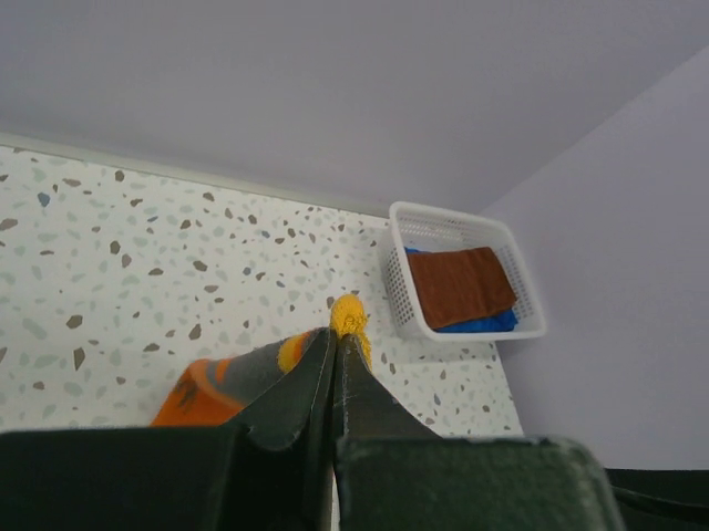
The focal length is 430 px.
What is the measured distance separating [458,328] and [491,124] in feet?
1.234

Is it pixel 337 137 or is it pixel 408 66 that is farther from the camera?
pixel 337 137

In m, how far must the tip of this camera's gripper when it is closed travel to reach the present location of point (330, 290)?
0.599

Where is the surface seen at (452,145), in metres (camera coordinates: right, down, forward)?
(0.165, -0.225, 0.785)

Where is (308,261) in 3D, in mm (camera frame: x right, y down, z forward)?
(-92, -13, 746)

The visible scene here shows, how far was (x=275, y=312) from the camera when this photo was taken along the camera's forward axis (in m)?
0.666

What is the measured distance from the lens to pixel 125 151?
0.642 metres

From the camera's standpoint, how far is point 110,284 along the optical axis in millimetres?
551

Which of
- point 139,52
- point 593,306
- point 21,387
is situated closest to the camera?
point 21,387

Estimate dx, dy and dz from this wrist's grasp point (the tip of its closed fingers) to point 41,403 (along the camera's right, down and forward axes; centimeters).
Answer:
(-33.7, 12.0, 31.2)

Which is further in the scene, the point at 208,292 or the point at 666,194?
the point at 666,194

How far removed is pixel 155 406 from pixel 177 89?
407 millimetres

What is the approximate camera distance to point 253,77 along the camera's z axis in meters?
0.570

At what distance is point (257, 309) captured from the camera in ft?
2.143

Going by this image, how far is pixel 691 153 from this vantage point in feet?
2.292

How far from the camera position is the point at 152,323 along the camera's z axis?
559 mm

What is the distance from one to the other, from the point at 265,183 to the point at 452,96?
0.349 m

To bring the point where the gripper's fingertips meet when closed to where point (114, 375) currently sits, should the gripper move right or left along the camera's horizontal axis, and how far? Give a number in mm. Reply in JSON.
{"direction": "left", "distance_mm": 286}

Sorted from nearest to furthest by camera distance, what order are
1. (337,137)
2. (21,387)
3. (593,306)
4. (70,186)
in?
(21,387) < (70,186) < (337,137) < (593,306)

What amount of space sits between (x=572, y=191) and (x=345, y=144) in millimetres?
473

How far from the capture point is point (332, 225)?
0.817 meters

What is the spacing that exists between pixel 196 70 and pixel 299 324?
384 mm

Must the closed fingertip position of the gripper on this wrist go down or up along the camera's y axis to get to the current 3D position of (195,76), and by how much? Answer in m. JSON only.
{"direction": "up", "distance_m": 0.273}

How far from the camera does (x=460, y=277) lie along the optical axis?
895mm

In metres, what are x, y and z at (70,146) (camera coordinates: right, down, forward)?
(-0.412, -0.173, 0.603)

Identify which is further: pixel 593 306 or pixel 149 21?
pixel 593 306

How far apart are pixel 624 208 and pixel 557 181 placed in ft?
0.488
